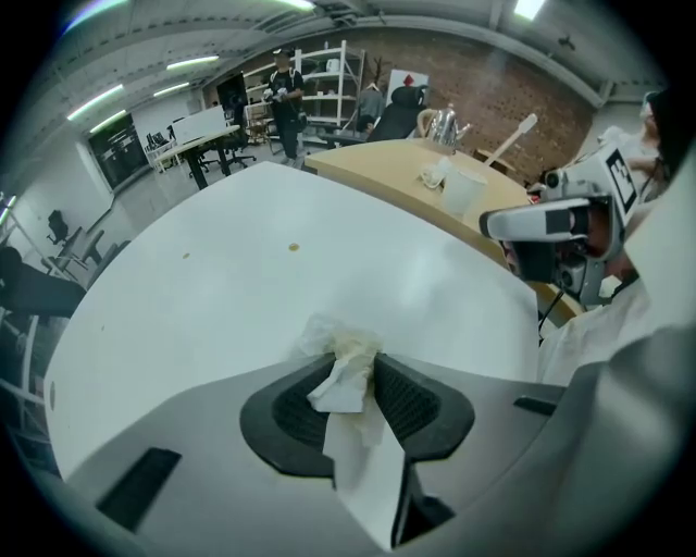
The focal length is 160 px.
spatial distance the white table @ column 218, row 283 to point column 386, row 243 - 18.7 centimeters.
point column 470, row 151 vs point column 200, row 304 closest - Point column 200, row 304.
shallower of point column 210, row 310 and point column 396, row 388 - Point column 396, row 388.
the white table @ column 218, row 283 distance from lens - 13.7 centimeters.
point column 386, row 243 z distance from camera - 18.9 centimeters.
